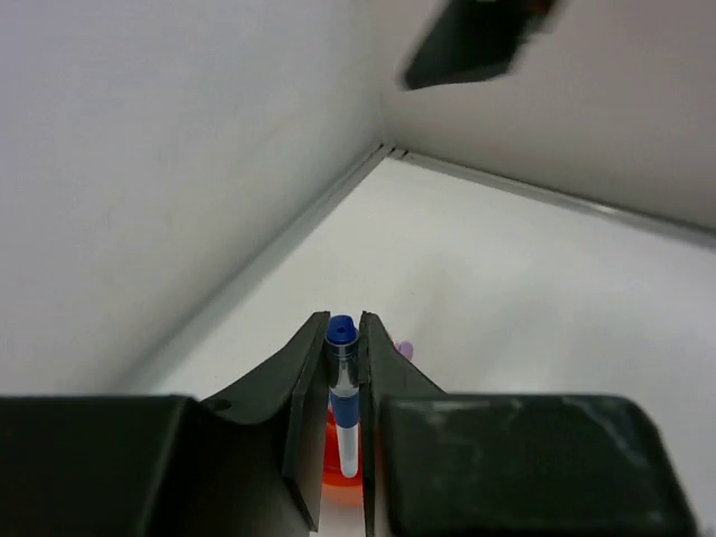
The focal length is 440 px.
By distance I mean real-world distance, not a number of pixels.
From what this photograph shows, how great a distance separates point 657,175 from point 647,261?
16.7 cm

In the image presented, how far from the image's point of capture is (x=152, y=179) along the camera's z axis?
0.556 meters

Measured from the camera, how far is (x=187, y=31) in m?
0.528

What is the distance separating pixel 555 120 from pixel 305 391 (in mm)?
769

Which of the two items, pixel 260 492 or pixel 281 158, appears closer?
pixel 260 492

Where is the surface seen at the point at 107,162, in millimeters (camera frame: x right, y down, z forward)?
(-295, -123, 504)

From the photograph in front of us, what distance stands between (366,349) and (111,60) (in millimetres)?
517

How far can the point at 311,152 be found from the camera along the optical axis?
30.98 inches

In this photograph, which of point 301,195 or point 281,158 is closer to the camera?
point 281,158

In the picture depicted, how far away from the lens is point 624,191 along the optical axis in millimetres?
742

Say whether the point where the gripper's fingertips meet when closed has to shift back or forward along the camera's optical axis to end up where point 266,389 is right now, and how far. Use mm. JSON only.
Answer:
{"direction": "back", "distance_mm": 67}

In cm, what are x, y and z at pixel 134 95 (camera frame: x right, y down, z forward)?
(-26.4, -20.1, 50.4)

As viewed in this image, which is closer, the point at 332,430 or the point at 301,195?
the point at 332,430

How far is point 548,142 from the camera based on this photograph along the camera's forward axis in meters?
0.759

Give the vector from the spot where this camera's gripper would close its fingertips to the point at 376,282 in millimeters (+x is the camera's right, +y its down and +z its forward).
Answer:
(28, 2, 509)

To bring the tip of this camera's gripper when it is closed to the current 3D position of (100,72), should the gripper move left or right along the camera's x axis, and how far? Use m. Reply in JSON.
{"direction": "left", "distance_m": 0.275}

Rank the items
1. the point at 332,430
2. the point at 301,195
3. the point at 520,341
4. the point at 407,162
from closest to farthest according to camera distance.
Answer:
the point at 332,430, the point at 520,341, the point at 301,195, the point at 407,162

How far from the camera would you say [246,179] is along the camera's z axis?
0.684 meters

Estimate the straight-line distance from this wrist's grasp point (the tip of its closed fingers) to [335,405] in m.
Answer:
0.029

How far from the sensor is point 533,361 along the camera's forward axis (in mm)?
542

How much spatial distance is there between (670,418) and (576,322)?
14.6cm

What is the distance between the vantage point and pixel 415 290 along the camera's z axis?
639 mm

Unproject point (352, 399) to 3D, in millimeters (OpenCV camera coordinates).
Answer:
(-3, 45, 149)

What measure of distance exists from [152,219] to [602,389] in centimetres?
59.7

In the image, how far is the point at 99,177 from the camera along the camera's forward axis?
0.501 metres

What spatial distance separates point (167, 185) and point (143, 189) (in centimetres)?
3.3

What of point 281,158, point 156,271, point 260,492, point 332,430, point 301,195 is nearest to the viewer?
point 260,492
